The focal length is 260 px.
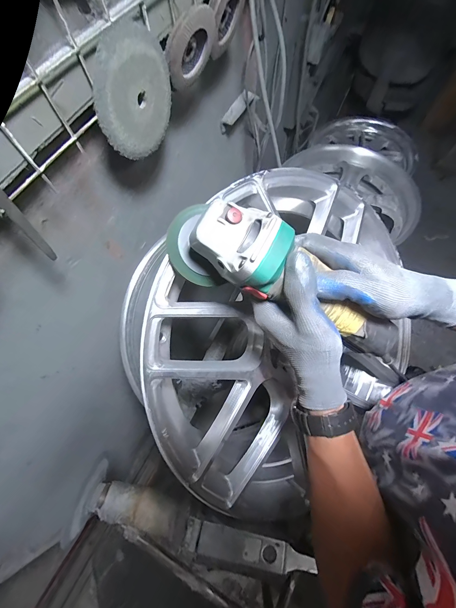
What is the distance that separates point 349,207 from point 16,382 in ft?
2.013

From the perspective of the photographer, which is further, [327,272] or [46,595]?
[46,595]

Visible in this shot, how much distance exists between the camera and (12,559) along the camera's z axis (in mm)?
579

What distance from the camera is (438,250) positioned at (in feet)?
4.726

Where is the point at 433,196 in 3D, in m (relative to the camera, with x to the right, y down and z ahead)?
(1.143, -0.597, 1.453)

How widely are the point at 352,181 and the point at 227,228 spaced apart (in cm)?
82.7

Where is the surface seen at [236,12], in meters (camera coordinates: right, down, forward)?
(0.013, -0.439, 0.394)

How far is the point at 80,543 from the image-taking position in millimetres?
1098

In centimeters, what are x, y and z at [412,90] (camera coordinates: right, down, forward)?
(91.2, -105.5, 129.5)

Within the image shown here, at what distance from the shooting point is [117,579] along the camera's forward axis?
0.999 meters

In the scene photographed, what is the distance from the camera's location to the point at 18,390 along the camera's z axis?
420mm

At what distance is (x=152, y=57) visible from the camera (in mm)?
310

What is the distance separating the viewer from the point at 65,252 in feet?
1.275

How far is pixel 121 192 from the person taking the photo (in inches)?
17.33

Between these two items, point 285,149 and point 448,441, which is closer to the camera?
point 448,441

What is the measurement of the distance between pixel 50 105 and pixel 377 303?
14.27 inches

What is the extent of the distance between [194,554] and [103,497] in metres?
0.188

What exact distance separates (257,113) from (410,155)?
0.842m

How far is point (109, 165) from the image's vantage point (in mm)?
395

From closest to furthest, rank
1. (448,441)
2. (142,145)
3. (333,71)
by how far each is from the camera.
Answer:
(448,441) < (142,145) < (333,71)

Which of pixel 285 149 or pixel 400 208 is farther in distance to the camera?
pixel 285 149

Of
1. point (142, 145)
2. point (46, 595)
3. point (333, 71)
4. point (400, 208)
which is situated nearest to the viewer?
point (142, 145)

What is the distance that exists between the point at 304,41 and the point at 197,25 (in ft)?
2.637
